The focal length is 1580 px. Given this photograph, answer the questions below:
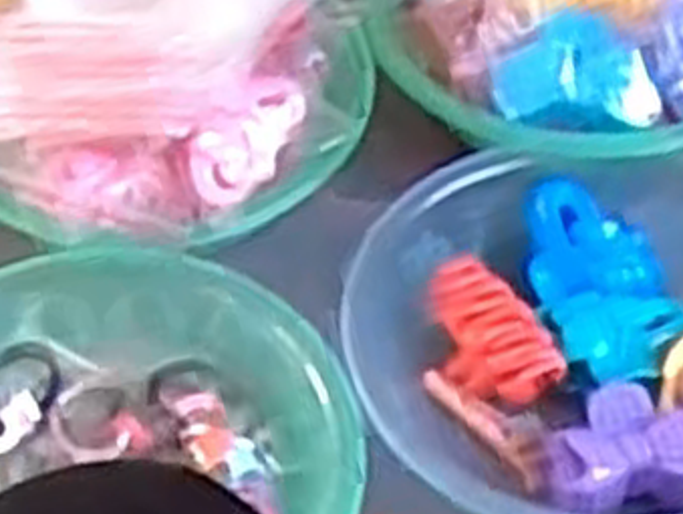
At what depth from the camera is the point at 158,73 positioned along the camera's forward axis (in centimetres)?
76.7

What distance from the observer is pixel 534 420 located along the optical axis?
30.82 inches

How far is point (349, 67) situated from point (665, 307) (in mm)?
217

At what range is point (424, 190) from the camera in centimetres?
83.2

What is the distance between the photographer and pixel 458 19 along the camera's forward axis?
2.891ft

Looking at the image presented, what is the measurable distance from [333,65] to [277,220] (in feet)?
0.35

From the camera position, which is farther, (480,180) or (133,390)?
(480,180)

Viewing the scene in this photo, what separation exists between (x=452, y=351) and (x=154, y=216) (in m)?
0.17

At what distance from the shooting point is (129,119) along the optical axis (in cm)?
78.3

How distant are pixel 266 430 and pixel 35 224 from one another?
172 mm

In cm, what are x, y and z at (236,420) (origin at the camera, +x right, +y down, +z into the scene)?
(-5.0, 7.8, 74.8)

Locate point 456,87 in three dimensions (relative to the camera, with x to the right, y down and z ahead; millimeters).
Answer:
(62, -92, 866)

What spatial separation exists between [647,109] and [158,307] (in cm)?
27.6

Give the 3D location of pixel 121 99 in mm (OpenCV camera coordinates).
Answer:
(-109, -78, 777)

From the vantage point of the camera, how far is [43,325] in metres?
0.79

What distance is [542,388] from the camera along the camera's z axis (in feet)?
2.55

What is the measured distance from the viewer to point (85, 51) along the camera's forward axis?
2.570ft

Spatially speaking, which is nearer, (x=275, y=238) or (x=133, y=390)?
(x=133, y=390)

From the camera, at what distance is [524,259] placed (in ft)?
2.72

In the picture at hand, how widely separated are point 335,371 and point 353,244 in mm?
106
